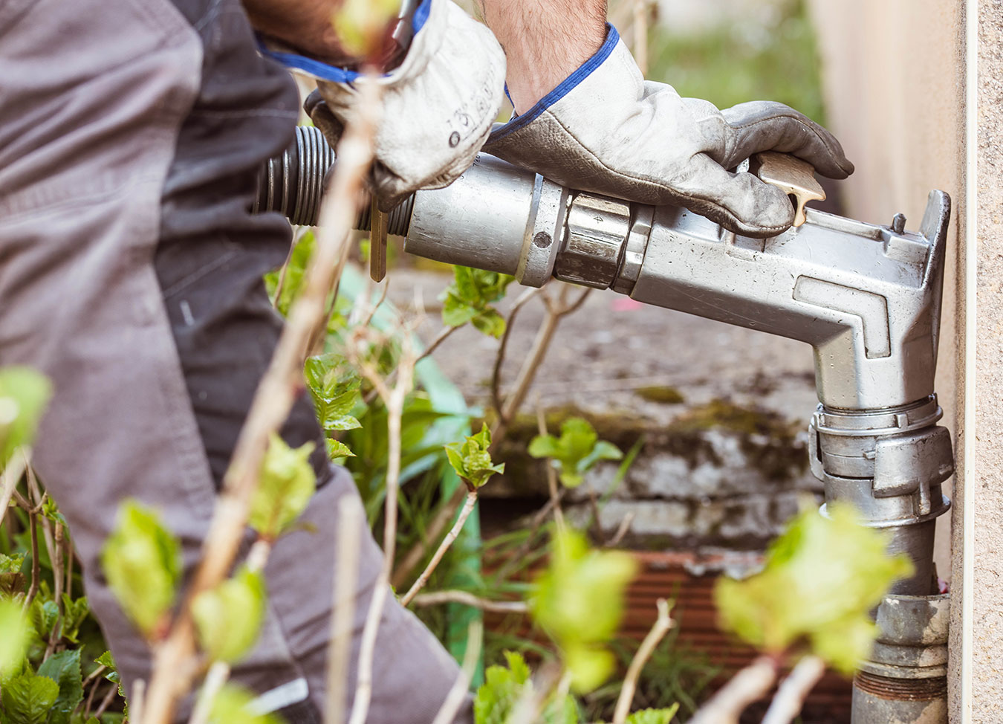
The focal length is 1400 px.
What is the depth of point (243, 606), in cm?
51.3
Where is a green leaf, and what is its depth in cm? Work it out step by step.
Pixel: (814, 589)
Edge pixels: (732, 631), (903, 554)
Size in the image = √((903 − 732)² + (631 − 554)²) = 188 px
Physical size ≈ 6.9 cm
Depth = focal length × physical size ÷ size in the image = 1400 × 6.9 ÷ 188 = 51.4 cm
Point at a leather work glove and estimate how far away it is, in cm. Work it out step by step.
Pixel: (662, 143)
Edge pixels: (499, 125), (848, 174)
Size in the image = √((848 − 499)² + (174 − 125)²) = 352 px
Physical size ≈ 19.7 cm
Depth = focal length × physical size ÷ size in the image = 1400 × 19.7 ÷ 352 = 78.4 cm
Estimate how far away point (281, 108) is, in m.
0.654
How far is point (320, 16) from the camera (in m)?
0.657
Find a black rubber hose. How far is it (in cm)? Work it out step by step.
Pixel: (306, 183)
Edge pixels: (262, 166), (410, 222)
Size in the image = √((410 − 262)² + (222 − 166)²) = 158 px
Physical size ≈ 9.0 cm
Depth = focal length × physical size ÷ size in the image = 1400 × 9.0 ÷ 158 = 79.7 cm
